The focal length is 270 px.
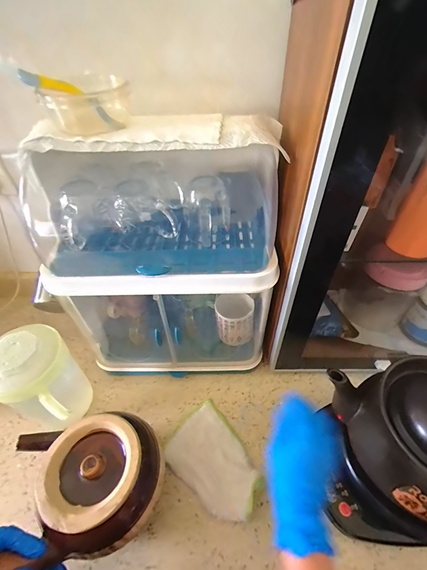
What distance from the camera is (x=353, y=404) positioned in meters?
0.418

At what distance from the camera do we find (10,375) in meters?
0.407

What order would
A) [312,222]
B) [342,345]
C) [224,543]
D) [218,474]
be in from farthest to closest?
[342,345] → [218,474] → [224,543] → [312,222]

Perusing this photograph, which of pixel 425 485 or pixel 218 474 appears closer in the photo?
pixel 425 485

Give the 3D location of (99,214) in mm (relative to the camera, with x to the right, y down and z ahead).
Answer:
(-182, -114, 433)

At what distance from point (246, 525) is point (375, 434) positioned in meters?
0.250

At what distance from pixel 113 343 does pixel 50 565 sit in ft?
1.251

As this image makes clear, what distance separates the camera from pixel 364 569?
1.290ft

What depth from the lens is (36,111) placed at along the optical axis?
387 mm

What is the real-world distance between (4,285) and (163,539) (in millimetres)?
700

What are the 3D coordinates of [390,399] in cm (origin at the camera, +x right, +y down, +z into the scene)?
(25.5, 16.4, 38.7)

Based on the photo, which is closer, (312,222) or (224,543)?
(312,222)

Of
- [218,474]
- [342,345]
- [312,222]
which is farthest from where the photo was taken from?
[342,345]

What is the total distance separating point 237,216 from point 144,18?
33.5 cm

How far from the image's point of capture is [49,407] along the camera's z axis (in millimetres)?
429

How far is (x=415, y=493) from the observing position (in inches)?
13.30

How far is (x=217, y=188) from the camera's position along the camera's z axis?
42.1 cm

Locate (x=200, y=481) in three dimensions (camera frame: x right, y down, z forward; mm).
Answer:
(-23, 340, 469)

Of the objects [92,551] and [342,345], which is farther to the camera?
[342,345]

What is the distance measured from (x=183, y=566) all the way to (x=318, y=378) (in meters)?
0.398

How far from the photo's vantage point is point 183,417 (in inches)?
21.51

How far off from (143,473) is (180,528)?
0.127 m

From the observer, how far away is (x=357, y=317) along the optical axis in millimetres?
647
